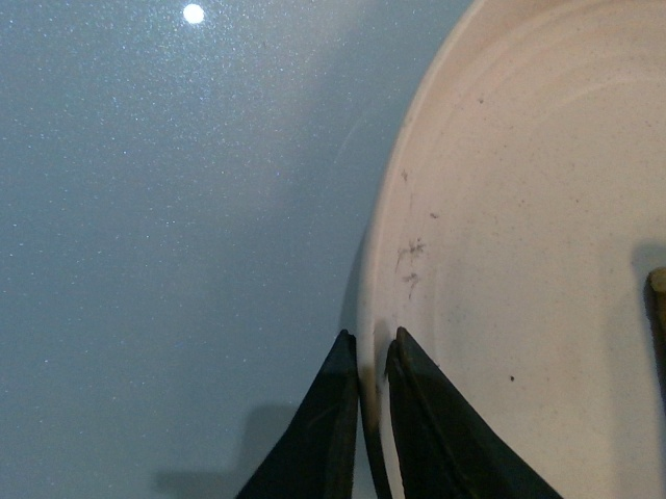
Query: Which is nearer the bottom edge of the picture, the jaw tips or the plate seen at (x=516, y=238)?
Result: the jaw tips
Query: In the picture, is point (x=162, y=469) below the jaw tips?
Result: yes
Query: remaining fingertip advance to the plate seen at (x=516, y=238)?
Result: approximately 2.5 centimeters
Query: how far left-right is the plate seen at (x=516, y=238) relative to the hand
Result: 4.3 centimeters right
